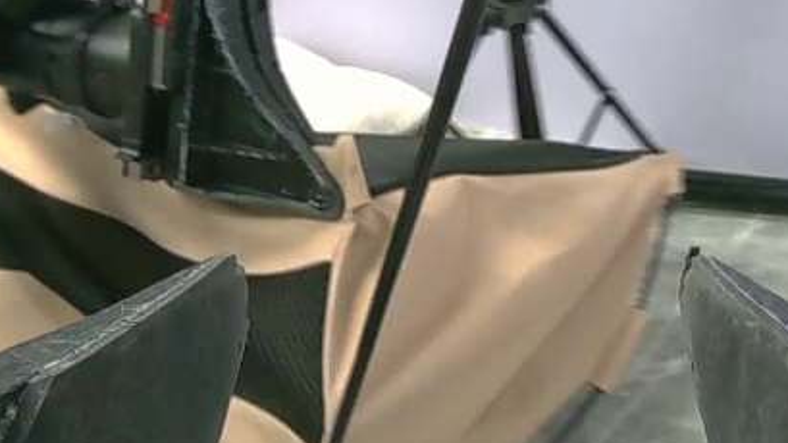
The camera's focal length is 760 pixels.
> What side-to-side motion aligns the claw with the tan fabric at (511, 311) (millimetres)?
17 right
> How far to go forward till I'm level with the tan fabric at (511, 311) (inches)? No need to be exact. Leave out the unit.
6
